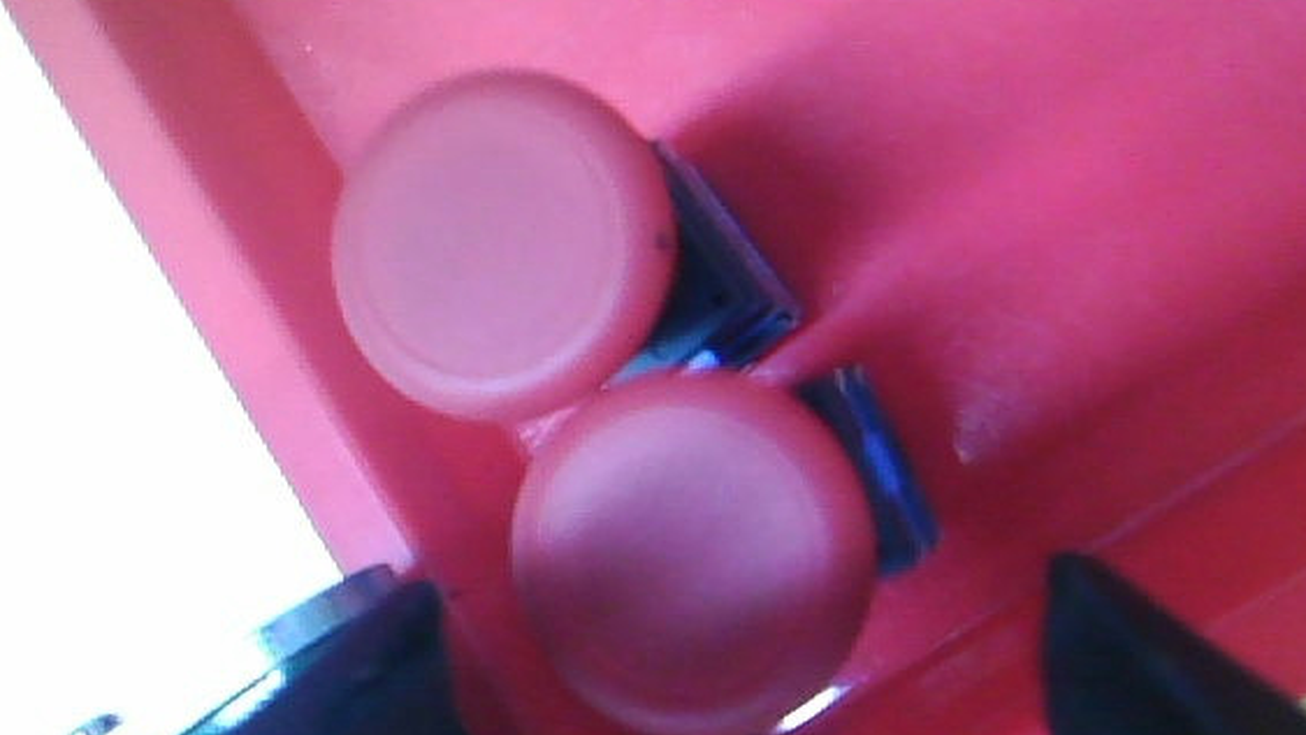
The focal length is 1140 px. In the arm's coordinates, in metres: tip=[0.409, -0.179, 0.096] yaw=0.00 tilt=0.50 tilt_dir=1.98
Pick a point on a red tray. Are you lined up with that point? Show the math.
Red tray: pixel (1089, 112)
Spot straight below the gripper: (761, 659)
Error right in the picture: about 0.040 m
Error up in the picture: about 0.073 m
Picture right, in the arm's axes = (cos(yaw), sin(yaw)) = (cos(0.00), sin(0.00)) = (1.000, 0.000)
Picture up, in the arm's axes = (-sin(yaw), cos(yaw)) = (0.000, 1.000)
Move = error right * picture right + error up * picture up = 0.040 * (1.000, 0.000) + 0.073 * (0.000, 1.000) = (0.040, 0.073) m
Goal = tip + move = (0.409, -0.179) + (0.040, 0.073) = (0.449, -0.106) m
Length of the move = sqrt(0.040^2 + 0.073^2) = 0.083 m
Lined up (within 0.02 m)? 0.083 >= 0.02, so no
